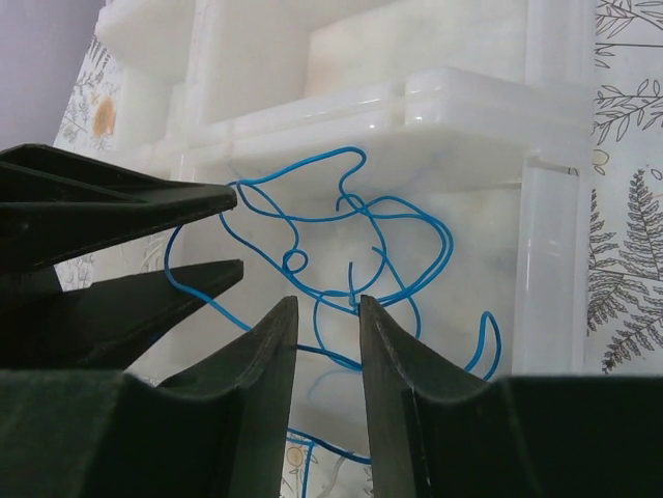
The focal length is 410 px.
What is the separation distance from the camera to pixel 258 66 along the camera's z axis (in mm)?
240

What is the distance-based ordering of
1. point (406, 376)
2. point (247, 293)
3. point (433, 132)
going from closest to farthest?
point (406, 376)
point (433, 132)
point (247, 293)

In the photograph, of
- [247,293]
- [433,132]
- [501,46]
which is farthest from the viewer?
[247,293]

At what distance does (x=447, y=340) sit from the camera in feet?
0.655

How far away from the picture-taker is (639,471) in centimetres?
2.9

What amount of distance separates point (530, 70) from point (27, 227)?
0.175m

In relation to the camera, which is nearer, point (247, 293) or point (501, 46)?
point (501, 46)

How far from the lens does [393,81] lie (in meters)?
0.146

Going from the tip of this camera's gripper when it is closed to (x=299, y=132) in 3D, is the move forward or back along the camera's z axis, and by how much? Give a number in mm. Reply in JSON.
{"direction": "forward", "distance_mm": 20}

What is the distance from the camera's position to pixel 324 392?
0.238 meters

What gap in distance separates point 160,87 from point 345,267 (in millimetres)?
263

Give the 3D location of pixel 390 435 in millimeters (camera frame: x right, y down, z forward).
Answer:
(10, 32, 72)

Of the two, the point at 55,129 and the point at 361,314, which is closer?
the point at 361,314

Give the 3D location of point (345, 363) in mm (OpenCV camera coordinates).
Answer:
(8, 62, 230)

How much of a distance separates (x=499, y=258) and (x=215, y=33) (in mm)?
188

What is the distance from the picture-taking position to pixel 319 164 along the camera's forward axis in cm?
17.6

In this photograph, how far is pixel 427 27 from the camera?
0.748 feet

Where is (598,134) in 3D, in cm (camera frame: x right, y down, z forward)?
(11.6, -5.2, 17.5)

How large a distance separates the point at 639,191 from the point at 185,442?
190mm

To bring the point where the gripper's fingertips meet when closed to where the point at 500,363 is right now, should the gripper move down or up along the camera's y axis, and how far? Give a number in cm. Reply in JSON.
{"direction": "down", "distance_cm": 3.1}

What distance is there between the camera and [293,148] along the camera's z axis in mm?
171

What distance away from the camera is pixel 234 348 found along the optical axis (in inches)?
3.71

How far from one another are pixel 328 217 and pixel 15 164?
0.154 metres

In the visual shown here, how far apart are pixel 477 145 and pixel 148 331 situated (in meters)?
0.135

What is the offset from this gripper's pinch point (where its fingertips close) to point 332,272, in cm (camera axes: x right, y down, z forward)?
(0.1, -0.8, 9.3)

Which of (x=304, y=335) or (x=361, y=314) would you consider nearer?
(x=361, y=314)

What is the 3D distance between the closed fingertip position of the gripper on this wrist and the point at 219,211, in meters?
0.055
